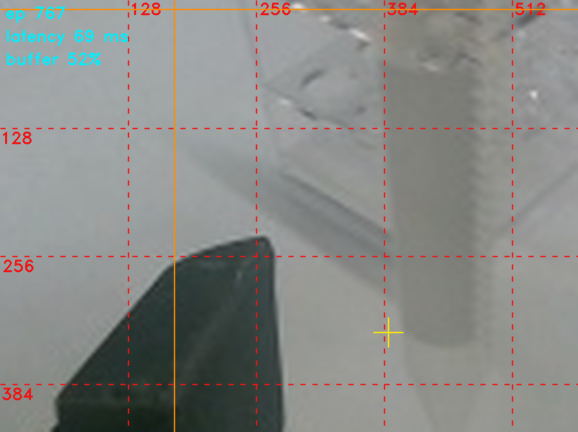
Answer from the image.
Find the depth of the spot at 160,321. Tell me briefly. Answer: Close to 0.09 m.
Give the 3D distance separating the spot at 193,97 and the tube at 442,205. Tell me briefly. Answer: Close to 0.23 m.
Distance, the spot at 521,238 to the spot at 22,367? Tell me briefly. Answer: Roughly 0.15 m.
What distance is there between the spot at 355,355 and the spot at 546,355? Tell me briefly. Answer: 0.05 m or so.
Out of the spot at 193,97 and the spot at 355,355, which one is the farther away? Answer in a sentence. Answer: That's the spot at 193,97.
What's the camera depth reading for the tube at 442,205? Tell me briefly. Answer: 0.13 m.
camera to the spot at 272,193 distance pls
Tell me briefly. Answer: 0.30 m.
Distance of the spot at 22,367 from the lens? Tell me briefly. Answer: 0.26 m.
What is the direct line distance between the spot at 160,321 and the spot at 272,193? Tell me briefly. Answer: Roughly 0.21 m in a straight line.
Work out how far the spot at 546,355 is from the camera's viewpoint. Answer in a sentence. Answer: I'd estimate 0.23 m.
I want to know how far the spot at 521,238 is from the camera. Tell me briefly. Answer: 0.26 m.
